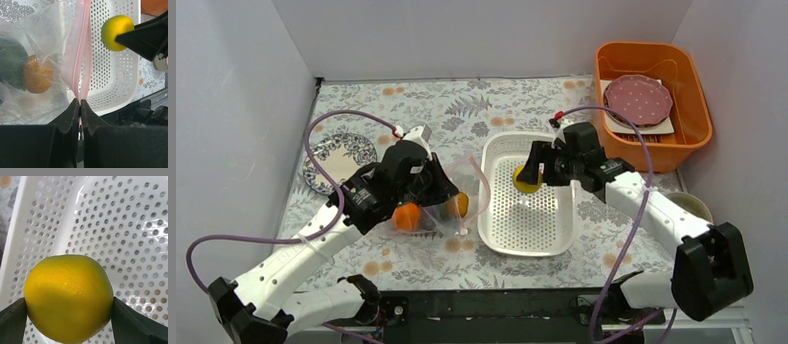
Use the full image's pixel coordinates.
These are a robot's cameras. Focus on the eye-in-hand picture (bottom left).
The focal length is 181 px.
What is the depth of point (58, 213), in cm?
25.3
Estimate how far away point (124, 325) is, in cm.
11.3
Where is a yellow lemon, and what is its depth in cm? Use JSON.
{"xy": [69, 295], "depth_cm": 11.8}
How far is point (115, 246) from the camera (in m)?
0.239
